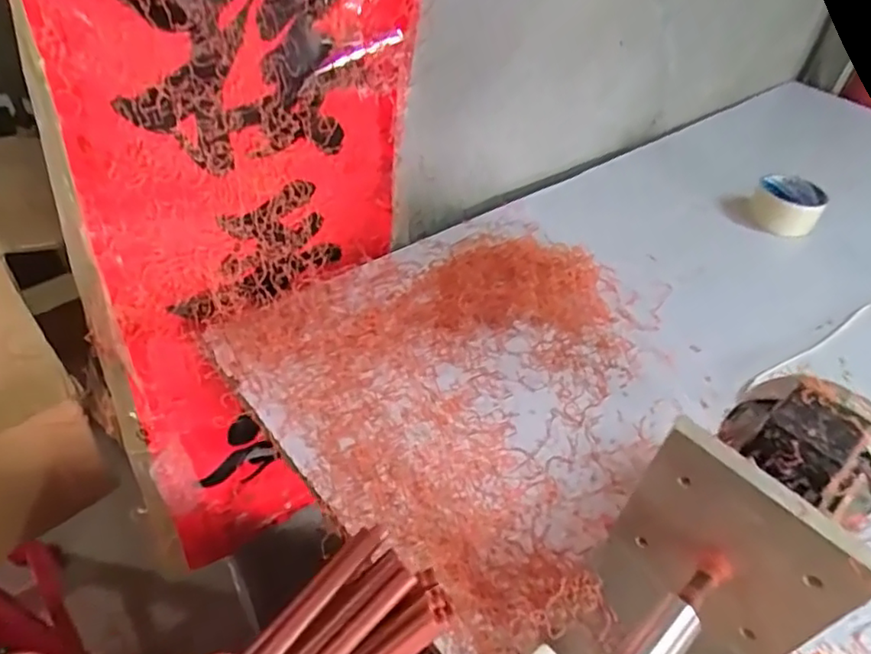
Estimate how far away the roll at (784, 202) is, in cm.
74.5
